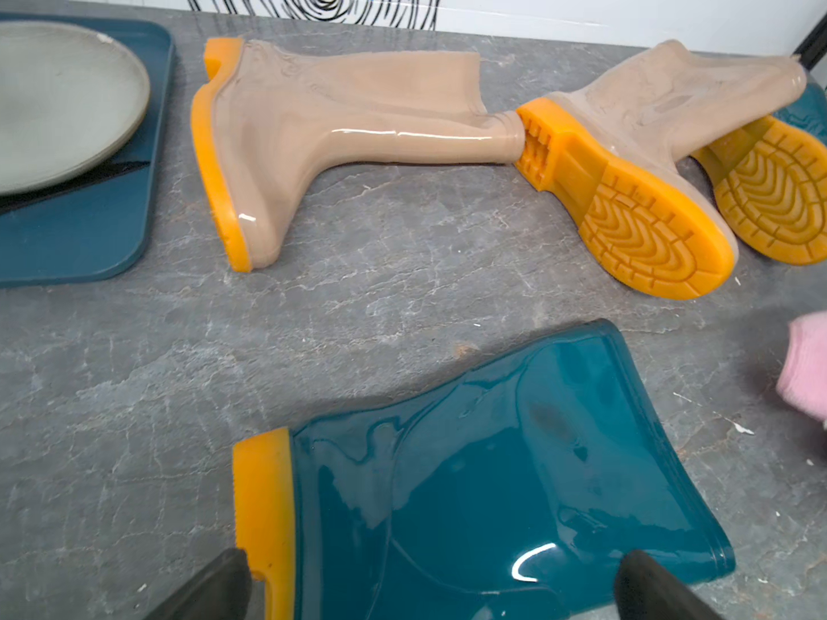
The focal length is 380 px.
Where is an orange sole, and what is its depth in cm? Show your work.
Position in the image: (652, 238)
Opposite edges: (525, 147), (719, 285)
Apparent span = sqrt((719 - 525)^2 + (285 - 147)^2) = 238 px
True span ≈ 20.9 cm
Distance from the camera = focal length * true span / apparent span = 380 * 20.9 / 238 = 33.4 cm
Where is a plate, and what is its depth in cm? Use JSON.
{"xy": [18, 103], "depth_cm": 32.3}
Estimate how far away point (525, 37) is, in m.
0.55
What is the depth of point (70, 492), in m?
0.23
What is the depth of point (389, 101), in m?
0.37
